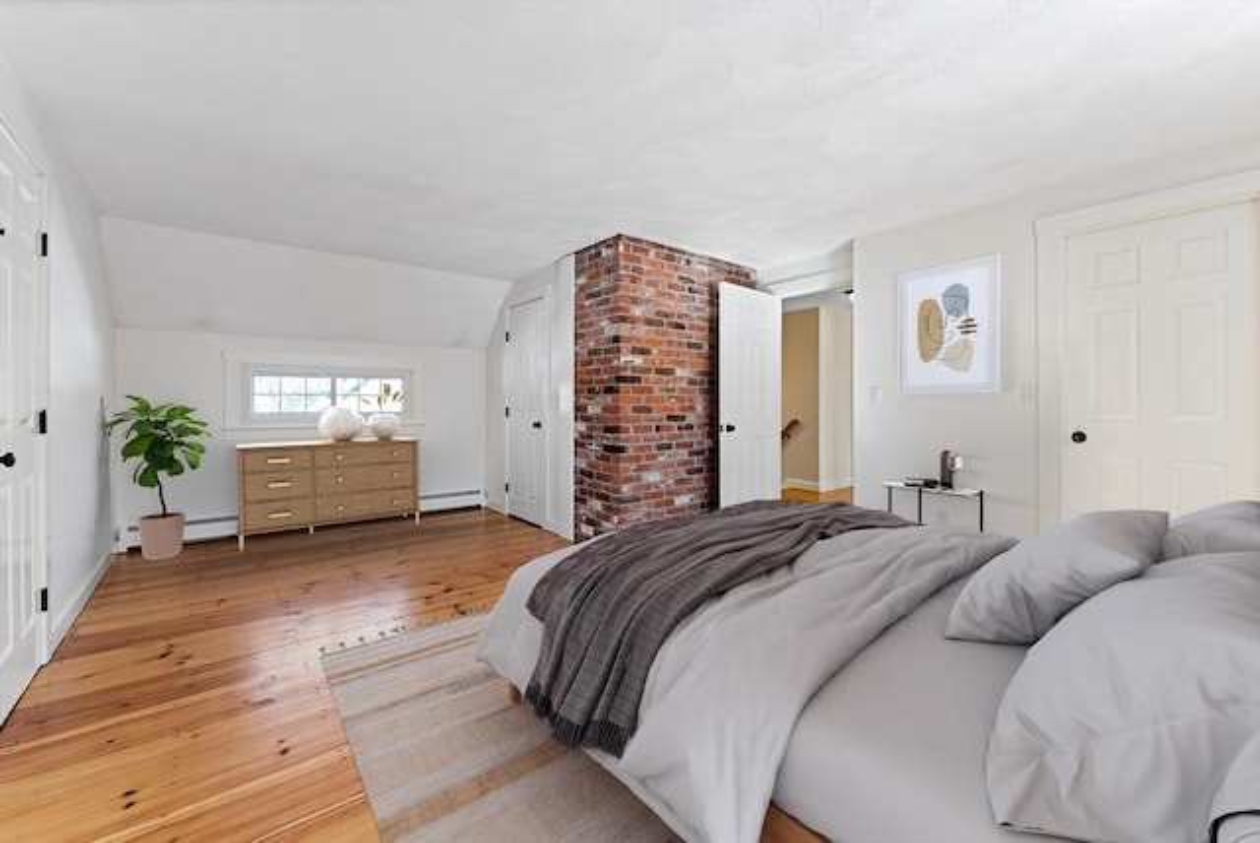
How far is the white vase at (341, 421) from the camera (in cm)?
475.8
